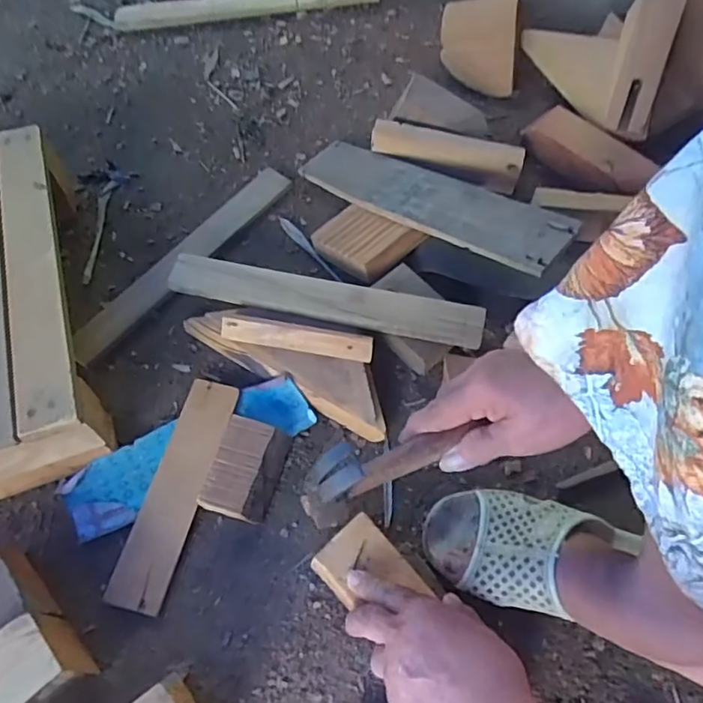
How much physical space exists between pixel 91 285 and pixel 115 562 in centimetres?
31.5

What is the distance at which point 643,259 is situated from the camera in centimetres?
25.1

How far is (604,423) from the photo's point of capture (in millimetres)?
321

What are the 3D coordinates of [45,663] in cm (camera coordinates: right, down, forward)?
(-20.8, 21.2, 39.0)

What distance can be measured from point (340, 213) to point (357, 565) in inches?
15.56

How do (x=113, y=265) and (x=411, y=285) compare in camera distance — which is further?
(x=113, y=265)

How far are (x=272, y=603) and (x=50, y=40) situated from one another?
3.024 feet

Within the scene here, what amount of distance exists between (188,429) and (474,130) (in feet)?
1.670

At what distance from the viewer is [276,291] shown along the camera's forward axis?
57.7 centimetres

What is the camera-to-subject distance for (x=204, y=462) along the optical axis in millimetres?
526

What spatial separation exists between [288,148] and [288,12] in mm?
334

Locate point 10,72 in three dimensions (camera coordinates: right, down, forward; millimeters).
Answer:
(-505, -414, 851)

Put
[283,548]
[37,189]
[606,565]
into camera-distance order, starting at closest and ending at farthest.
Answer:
[606,565] < [283,548] < [37,189]

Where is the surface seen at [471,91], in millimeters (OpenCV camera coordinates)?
(169, -367, 810)

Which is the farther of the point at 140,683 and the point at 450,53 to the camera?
the point at 450,53

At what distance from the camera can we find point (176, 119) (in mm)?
797

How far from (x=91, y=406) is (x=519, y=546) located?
1.231 ft

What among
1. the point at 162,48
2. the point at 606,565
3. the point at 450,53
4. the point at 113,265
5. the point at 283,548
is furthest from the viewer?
the point at 162,48

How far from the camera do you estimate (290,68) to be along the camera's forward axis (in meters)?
0.847

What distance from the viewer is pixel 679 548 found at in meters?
0.304

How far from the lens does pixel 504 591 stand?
45.1 centimetres

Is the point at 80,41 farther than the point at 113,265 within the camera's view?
Yes

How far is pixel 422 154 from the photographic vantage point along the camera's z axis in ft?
2.275
